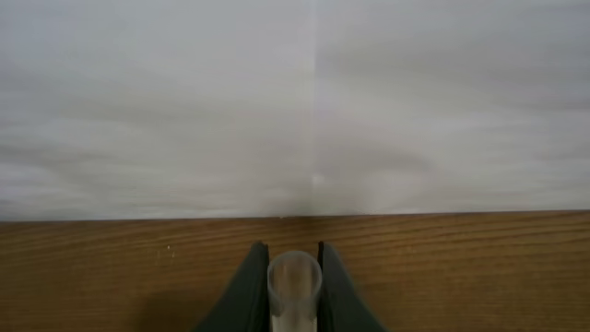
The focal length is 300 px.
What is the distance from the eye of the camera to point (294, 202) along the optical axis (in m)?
0.33

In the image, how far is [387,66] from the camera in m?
0.23

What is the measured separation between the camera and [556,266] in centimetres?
27.9

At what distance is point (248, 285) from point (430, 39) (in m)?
0.22

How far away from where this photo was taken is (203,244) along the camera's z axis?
0.32m

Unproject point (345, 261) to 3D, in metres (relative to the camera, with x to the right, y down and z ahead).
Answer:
(0.050, 0.090, 0.295)

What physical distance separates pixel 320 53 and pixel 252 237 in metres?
0.20

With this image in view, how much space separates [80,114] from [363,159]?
0.26 m

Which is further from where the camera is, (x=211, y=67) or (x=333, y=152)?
(x=333, y=152)

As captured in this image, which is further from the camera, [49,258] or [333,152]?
[49,258]

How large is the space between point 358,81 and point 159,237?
0.26 meters

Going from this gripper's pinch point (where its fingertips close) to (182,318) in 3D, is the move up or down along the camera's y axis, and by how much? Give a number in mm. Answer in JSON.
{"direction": "down", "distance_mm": 100}

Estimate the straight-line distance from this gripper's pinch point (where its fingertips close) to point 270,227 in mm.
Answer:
234

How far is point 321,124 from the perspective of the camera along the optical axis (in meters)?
0.27

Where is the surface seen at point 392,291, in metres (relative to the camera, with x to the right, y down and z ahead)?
(0.088, 0.110, 0.269)

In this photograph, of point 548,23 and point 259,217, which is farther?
point 259,217

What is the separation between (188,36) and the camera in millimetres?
218

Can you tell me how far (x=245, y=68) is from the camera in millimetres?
234

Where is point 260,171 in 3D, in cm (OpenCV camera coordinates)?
(-3.3, 0.2, 30.4)

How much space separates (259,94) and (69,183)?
0.23m

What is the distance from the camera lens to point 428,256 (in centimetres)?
29.4

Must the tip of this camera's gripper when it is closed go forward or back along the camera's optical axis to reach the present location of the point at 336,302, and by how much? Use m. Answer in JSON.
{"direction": "back", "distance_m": 0.038}

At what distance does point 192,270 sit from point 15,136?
0.21 m

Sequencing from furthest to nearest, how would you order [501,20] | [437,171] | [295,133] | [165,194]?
[165,194]
[437,171]
[295,133]
[501,20]

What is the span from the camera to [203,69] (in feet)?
0.77

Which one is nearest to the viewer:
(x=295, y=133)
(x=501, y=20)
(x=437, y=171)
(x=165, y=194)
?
(x=501, y=20)

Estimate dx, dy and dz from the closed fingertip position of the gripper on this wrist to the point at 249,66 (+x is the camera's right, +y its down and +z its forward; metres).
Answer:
(-0.034, -0.109, 0.133)
